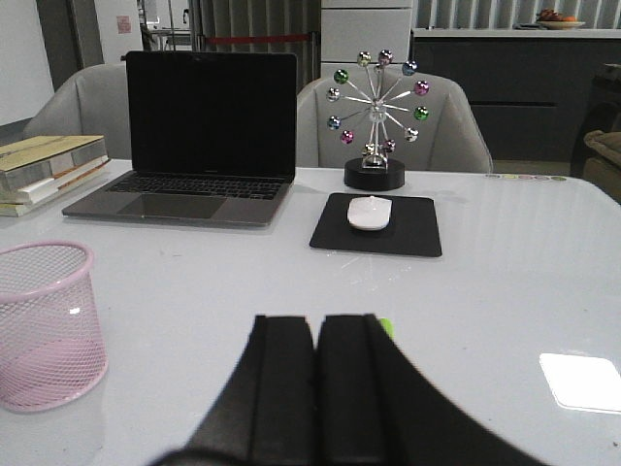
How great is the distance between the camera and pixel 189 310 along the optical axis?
465mm

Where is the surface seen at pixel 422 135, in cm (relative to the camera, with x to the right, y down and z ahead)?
(23.6, -17.7, 98.2)

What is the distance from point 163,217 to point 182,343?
0.908ft

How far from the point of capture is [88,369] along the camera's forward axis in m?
0.36

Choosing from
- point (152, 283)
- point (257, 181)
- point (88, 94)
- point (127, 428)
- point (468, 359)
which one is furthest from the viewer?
point (88, 94)

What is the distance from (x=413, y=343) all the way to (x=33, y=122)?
3.551 feet

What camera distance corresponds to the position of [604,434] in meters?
0.32

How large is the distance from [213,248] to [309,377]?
51.1 cm

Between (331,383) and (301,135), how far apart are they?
91.8 centimetres

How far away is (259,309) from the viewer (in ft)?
1.53

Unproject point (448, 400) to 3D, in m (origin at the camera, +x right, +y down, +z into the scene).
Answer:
(0.024, 0.031, 0.083)

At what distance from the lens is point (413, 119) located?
0.98m

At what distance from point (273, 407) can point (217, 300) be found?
0.41 meters

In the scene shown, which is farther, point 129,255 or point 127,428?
point 129,255

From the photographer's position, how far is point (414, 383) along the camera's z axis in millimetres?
87

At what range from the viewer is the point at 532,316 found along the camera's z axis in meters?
0.45

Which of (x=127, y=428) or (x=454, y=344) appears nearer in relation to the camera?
(x=127, y=428)

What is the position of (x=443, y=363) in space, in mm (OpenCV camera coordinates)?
(111, 115, 390)

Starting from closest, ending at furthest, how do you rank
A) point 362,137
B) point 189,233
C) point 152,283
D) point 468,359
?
point 468,359
point 152,283
point 189,233
point 362,137

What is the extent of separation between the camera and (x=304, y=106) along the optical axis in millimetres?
990

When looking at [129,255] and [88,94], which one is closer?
[129,255]

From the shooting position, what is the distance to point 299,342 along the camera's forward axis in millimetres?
102

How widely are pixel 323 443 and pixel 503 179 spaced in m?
0.83
